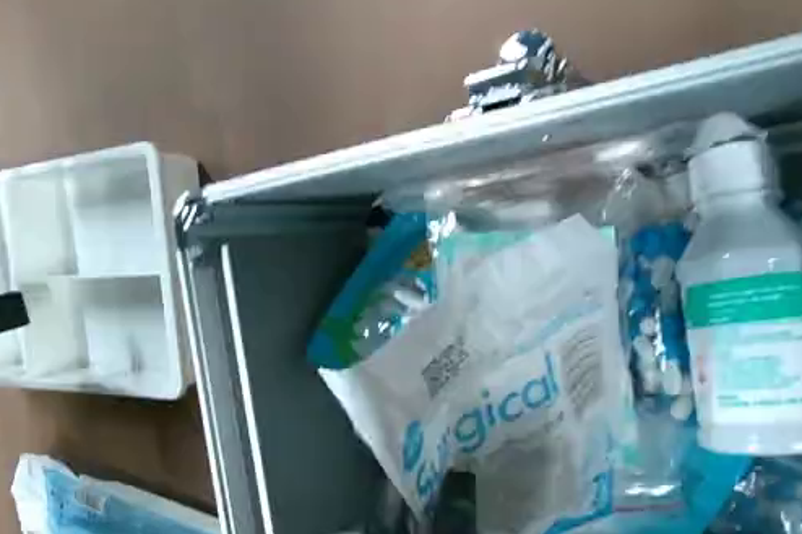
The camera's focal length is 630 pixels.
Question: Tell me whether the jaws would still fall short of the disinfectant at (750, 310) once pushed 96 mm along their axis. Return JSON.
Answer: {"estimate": false}

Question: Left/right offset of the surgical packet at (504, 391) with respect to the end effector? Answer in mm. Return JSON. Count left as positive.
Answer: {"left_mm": -18}

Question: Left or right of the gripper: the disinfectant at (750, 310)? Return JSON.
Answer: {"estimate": "right"}

